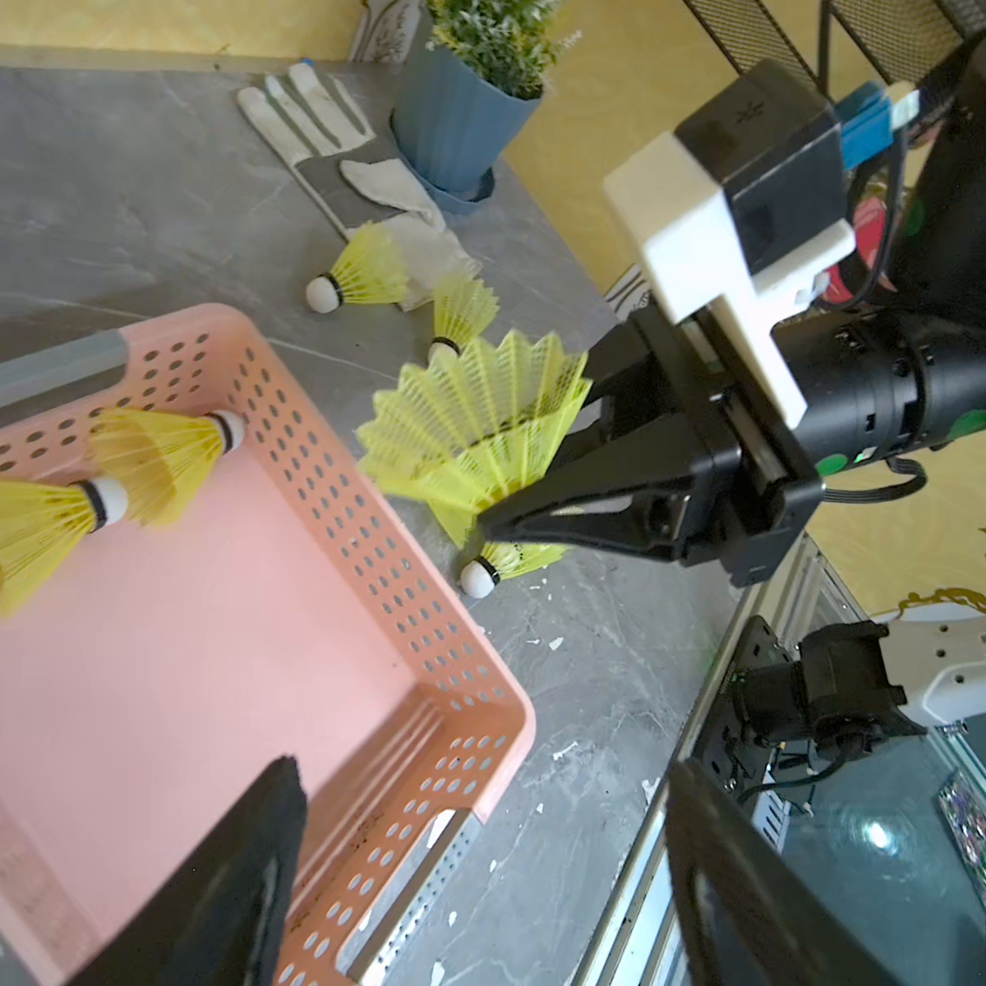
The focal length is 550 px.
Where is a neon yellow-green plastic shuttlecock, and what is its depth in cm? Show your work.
Location: (2, 528)
Opposite edges: (20, 481), (20, 606)
Size in pixels = 606 - 481 = 125 px
Actual size ≈ 5.4 cm
Depth = focal length · actual size / size in pixels = 550 · 5.4 / 125 = 23.8 cm
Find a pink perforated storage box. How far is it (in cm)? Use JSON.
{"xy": [68, 734], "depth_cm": 26.7}
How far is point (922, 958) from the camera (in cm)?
53.6
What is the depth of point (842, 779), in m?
0.582
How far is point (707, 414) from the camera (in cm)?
17.4
